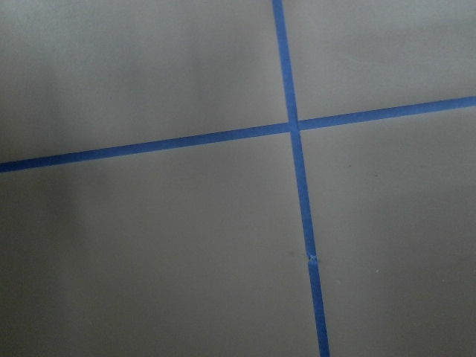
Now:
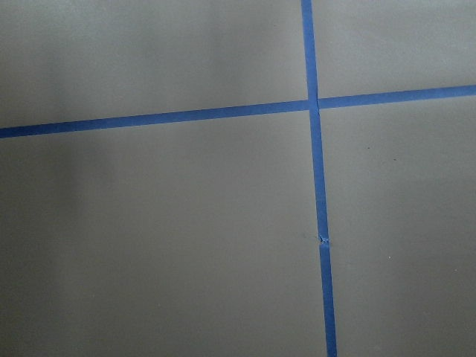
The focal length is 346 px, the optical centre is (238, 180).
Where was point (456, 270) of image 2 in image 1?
[443, 280]
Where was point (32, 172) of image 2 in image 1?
[25, 205]
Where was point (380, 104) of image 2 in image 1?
[358, 123]
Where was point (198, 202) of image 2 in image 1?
[187, 227]
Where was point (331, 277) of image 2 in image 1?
[321, 294]
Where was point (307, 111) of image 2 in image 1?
[288, 133]
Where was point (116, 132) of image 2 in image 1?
[105, 162]
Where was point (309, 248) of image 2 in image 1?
[298, 266]
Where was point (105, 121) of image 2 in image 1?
[94, 153]
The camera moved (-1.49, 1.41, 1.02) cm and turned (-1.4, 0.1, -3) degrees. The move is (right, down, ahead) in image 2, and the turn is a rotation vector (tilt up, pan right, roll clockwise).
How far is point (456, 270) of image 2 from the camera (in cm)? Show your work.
Match in image 1: (443, 280)
Lens distortion: small
With the camera's turn undone = (443, 280) rotated by (1.4, -0.1, 3) degrees = (435, 281)
Shift in x = 435 − 456 = -21 px
Pixels from centre = 435 − 238 = 197 px
Depth = (focal length × move right − pixels from centre × move ahead) ÷ shift = (346 × (-1.49) − 197 × 1.02) ÷ (-21) = (-515.54 − 200.94) ÷ (-21) = -716.48 ÷ (-21) = 34.1 cm
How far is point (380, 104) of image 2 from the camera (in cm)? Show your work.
Match in image 1: (358, 123)
Lens distortion: small
With the camera's turn undone = (358, 123) rotated by (1.4, -0.1, 3) degrees = (361, 121)
Shift in x = 361 − 380 = -19 px
Pixels from centre = 361 − 238 = 123 px
Depth = (focal length × move right − pixels from centre × move ahead) ÷ shift = (346 × (-1.49) − 123 × 1.02) ÷ (-19) = (-515.54 − 125.46) ÷ (-19) = -641 ÷ (-19) = 33.7 cm
